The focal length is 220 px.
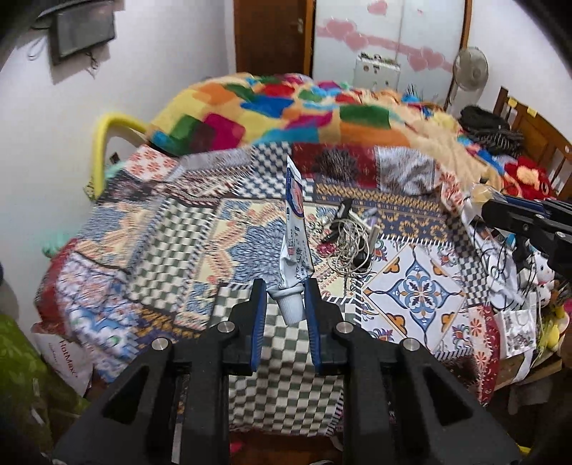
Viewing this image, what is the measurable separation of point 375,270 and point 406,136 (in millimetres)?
387

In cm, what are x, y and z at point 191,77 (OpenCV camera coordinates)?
(-85.2, -136.2, 147.3)

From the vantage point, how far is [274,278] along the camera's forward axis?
0.303 metres

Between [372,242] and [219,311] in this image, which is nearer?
[219,311]

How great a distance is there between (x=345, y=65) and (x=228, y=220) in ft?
6.427

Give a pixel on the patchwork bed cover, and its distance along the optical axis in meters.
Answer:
[168, 233], 0.357 meters

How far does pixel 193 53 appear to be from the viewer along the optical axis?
53.13 inches

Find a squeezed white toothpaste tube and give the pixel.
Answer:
(295, 229)

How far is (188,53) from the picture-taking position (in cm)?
129.4

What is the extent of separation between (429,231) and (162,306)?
47.3 centimetres

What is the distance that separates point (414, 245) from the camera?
0.335m

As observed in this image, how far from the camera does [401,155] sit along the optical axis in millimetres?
452

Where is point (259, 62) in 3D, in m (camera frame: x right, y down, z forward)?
(-0.330, -2.037, 2.078)

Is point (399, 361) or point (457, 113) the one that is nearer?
point (399, 361)

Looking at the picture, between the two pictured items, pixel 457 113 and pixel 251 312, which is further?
pixel 457 113

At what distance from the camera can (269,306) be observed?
10.86 inches

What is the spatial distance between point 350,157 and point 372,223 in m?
0.200

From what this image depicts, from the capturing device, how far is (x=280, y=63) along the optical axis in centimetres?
206.4

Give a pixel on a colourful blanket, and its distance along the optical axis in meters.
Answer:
(286, 107), 0.618 meters

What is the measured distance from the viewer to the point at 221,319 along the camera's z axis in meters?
0.262

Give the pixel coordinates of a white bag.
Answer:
(68, 354)
